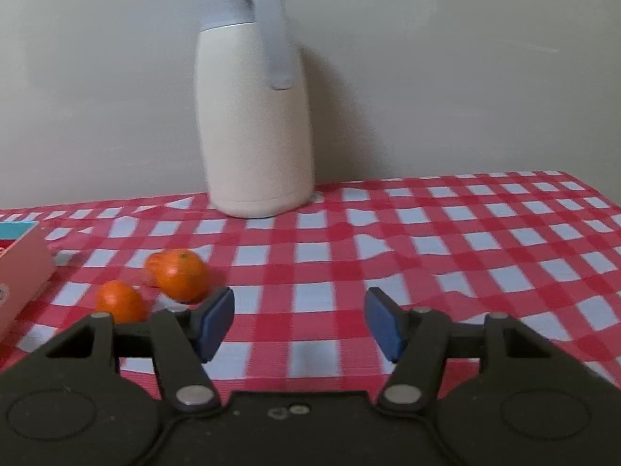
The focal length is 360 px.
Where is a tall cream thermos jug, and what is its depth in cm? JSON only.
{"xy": [252, 108], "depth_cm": 33.6}
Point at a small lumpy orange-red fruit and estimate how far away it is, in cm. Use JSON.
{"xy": [181, 273], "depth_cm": 24.6}
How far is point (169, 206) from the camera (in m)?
0.42
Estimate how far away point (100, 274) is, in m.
0.30
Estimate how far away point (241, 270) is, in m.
0.29
